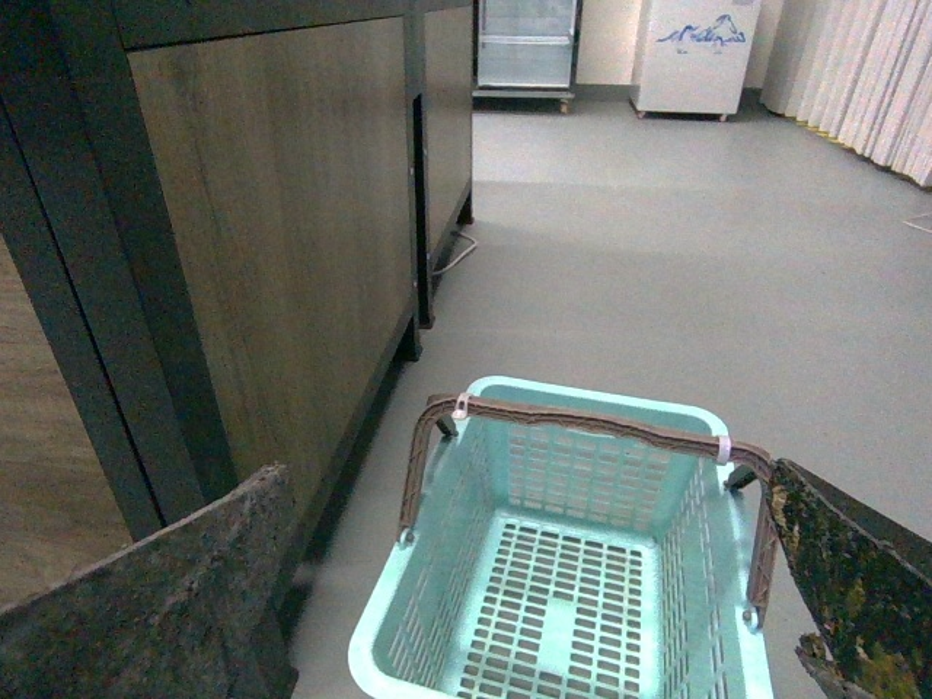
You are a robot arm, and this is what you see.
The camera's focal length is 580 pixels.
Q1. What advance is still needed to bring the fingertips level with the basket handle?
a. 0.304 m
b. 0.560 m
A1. a

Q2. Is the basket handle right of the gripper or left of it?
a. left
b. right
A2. a

